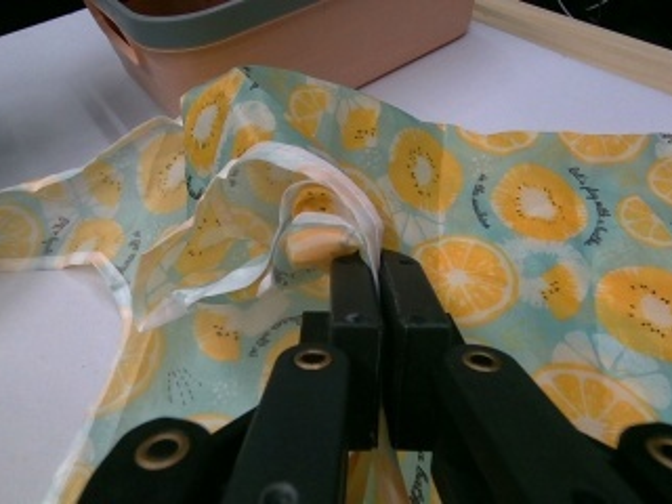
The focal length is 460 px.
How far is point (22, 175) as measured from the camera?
29.8 centimetres

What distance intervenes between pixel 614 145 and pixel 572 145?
0.071 ft

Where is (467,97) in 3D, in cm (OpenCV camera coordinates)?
(8.9, -10.5, 31.3)

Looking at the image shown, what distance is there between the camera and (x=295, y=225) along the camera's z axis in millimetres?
124

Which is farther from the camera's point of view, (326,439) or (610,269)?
(610,269)

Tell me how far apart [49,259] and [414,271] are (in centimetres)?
22.8

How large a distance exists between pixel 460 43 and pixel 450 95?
0.238 ft

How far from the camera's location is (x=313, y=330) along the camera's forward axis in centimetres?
8.8

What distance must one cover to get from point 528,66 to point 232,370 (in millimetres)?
296

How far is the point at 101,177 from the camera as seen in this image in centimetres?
25.3

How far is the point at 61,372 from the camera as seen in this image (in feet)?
0.67

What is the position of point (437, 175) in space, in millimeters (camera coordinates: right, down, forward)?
(56, -42, 253)

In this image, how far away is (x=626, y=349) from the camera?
7.46 inches

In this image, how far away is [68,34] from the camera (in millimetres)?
423

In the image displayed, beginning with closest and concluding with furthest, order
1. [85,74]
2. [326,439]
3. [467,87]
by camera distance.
[326,439]
[467,87]
[85,74]

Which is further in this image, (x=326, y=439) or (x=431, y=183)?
(x=431, y=183)

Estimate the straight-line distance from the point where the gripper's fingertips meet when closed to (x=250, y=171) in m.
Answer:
0.06

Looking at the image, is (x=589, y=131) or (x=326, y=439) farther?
(x=589, y=131)

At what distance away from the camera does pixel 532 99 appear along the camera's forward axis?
30.8 cm

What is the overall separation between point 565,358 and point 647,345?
0.113 ft

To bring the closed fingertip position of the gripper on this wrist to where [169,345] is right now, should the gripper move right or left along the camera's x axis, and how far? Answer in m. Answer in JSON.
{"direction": "left", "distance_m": 0.080}

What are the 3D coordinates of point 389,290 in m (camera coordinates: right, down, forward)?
(0.011, 0.008, 0.091)

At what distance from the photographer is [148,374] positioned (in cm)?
19.4

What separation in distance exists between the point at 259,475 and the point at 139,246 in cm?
20.8

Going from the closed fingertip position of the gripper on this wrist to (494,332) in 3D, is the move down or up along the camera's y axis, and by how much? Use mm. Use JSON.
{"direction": "down", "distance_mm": 26}

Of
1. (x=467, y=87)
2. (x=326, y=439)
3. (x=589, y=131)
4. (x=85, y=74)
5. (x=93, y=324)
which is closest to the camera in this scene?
(x=326, y=439)

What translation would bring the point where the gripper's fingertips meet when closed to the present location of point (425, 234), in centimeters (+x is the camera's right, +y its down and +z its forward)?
(3.9, -1.8, 12.0)
